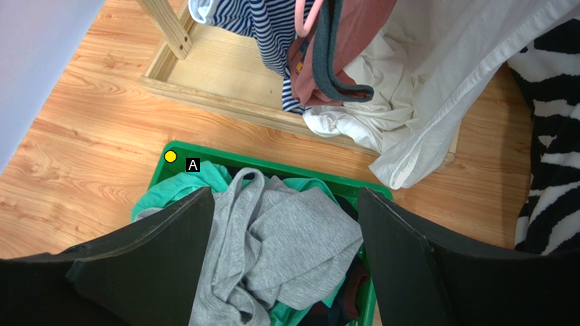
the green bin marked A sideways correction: 194 millimeters left
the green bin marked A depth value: 487 millimeters
